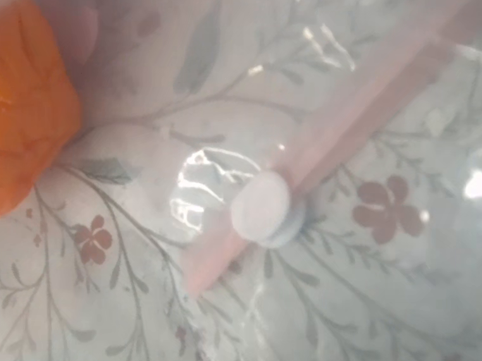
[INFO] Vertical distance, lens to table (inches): 3.8
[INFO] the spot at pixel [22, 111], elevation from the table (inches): 1.1
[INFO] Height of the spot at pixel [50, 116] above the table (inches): 0.8
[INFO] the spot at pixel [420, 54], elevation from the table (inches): 0.0
